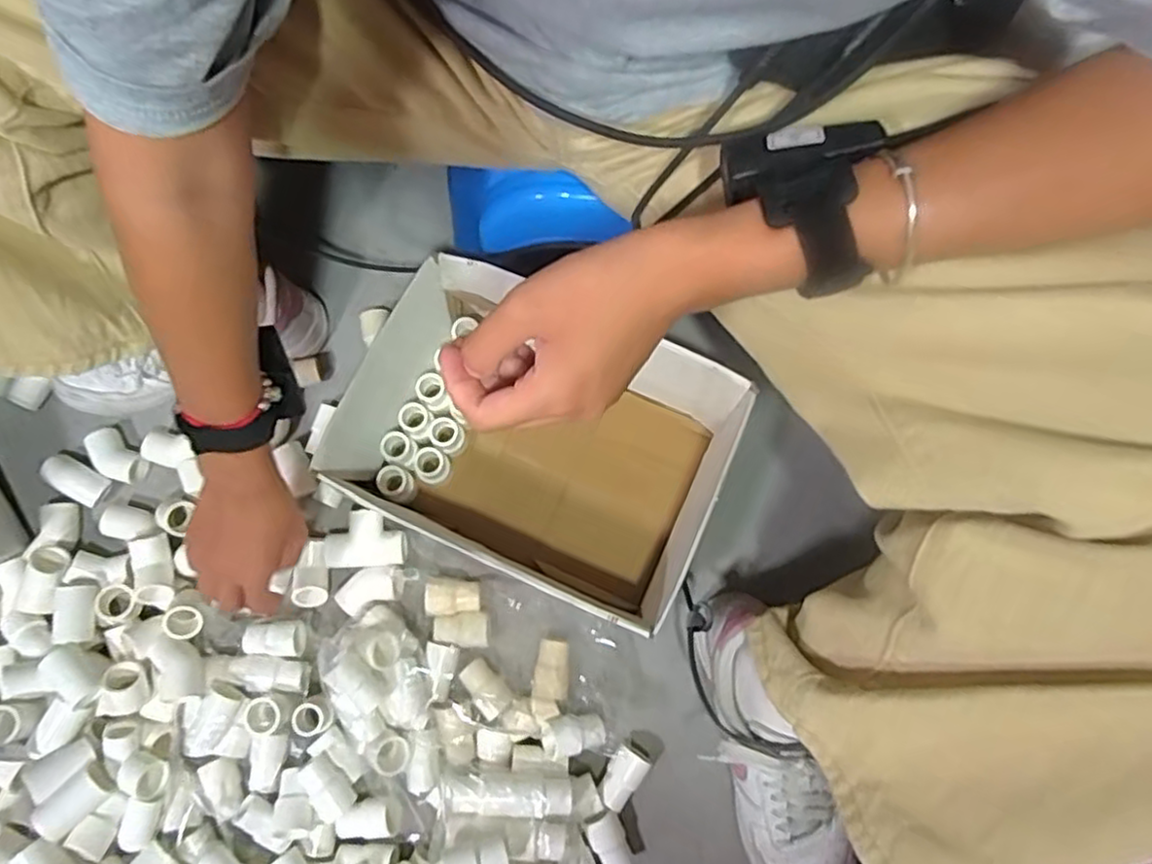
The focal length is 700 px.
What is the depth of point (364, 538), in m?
0.64
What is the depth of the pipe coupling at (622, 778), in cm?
60.0
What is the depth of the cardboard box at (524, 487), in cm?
61.5
